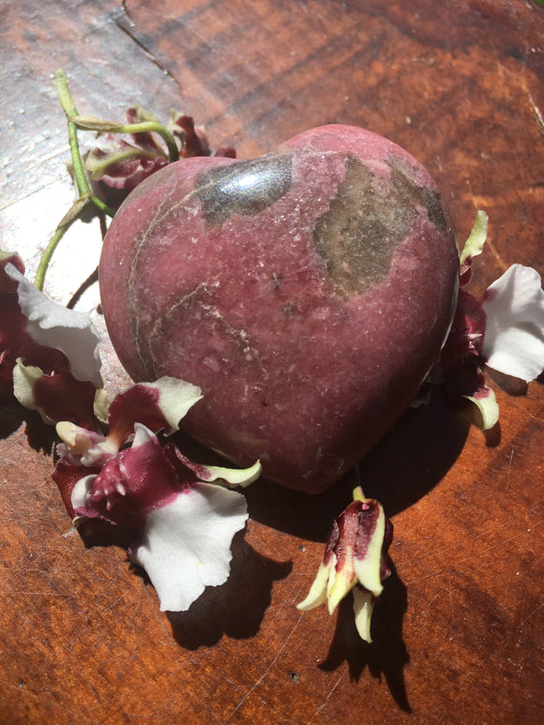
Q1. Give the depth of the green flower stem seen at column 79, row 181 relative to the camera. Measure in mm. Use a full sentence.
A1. The green flower stem seen at column 79, row 181 lies at roughly 242 mm from the camera.

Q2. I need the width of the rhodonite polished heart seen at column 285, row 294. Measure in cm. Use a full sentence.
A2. The rhodonite polished heart seen at column 285, row 294 measures 7.0 cm across.

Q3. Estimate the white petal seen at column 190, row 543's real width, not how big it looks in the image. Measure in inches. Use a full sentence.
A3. From the image, the width of the white petal seen at column 190, row 543 is estimated at 0.7 in.

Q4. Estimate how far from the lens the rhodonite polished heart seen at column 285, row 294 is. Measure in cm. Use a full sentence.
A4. In camera coordinates, the rhodonite polished heart seen at column 285, row 294 has a depth of 20.8 cm.

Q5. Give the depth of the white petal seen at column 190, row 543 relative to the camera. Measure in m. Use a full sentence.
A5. Relative to the camera, the white petal seen at column 190, row 543 sits at a depth of 0.212 m.

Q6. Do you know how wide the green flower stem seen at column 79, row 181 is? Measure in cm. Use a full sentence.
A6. The true width of the green flower stem seen at column 79, row 181 is 0.3 cm.

